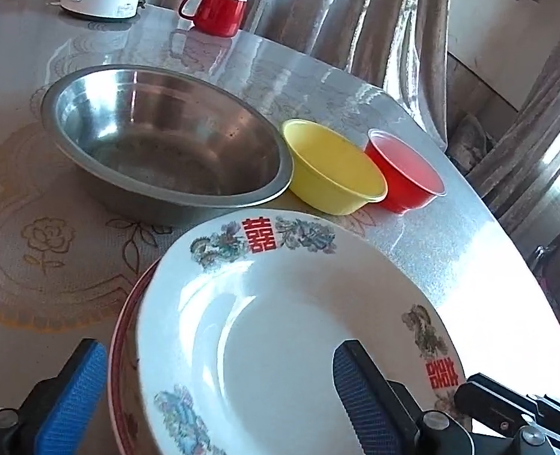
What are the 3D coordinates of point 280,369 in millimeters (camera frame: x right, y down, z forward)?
(2, 74, 185)

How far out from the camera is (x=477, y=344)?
319 mm

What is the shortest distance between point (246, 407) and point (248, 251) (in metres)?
0.082

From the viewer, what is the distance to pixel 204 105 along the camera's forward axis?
287 millimetres

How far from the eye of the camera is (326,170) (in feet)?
1.260

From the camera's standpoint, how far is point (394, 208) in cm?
40.8

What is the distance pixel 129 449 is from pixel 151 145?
22.2cm

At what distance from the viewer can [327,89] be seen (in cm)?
66.8

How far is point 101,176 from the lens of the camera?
0.164 metres

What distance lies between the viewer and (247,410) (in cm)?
15.9

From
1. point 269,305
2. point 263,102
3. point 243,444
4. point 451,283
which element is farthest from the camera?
point 263,102

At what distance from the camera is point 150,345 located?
132 millimetres

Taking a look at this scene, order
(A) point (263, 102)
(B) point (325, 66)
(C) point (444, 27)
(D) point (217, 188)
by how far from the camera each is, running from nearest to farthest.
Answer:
(D) point (217, 188) < (A) point (263, 102) < (B) point (325, 66) < (C) point (444, 27)

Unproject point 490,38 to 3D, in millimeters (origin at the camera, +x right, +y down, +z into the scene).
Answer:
(1596, -1362, 2132)

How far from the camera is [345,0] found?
1576mm

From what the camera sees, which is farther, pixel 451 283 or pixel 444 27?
pixel 444 27

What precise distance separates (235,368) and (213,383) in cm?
1.6

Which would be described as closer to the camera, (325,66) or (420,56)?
(325,66)

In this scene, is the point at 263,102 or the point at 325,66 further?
the point at 325,66

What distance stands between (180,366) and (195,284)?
43 mm

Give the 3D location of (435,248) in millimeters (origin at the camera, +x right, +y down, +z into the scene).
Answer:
(184, 23, 408)

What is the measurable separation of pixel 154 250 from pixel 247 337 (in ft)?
0.262

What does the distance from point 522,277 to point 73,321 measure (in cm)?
63.2
